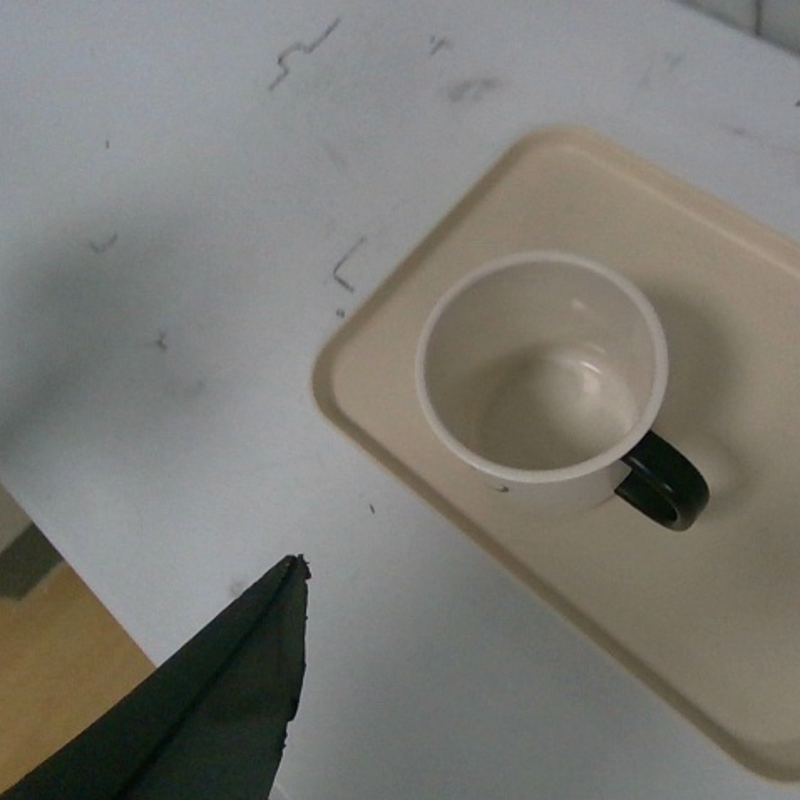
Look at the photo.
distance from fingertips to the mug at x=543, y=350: 239mm.
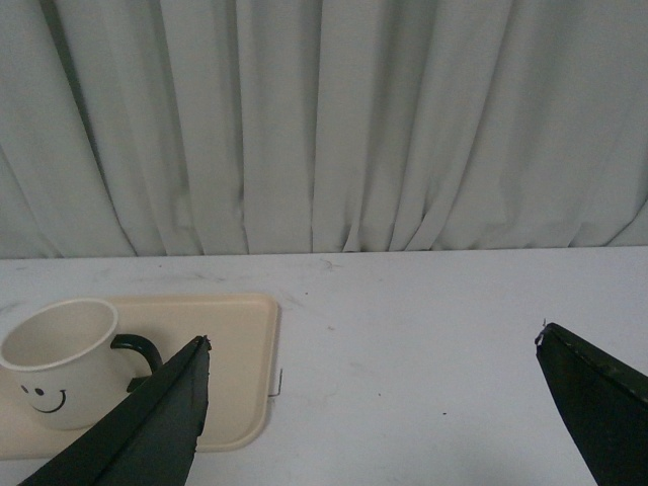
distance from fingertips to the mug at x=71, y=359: 325mm.
